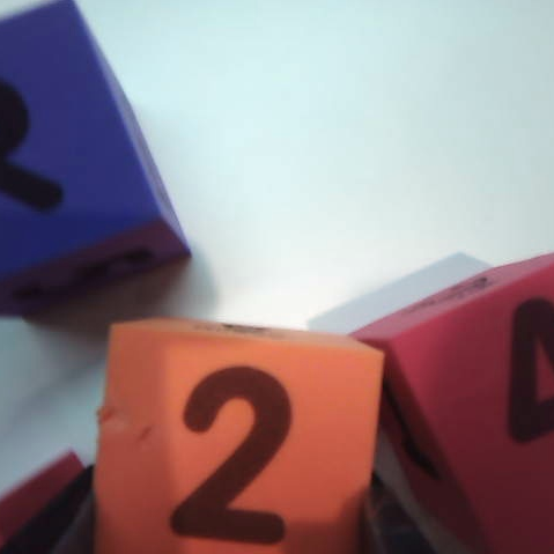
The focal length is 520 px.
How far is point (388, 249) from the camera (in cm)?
15.4
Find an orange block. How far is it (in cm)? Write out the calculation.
Location: (237, 429)
Endpoints: (100, 433), (372, 455)
Size in pixels = √((372 - 100)² + (455 - 433)²) = 273 px
Actual size ≈ 4.7 cm
Depth = focal length × actual size / size in pixels = 520 × 4.7 / 273 = 9.0 cm
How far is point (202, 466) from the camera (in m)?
0.090
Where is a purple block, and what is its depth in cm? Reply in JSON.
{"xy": [36, 200], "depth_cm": 9.8}
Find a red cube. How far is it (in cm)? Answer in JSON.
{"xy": [515, 366], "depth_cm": 10.2}
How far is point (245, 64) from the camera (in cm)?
15.6
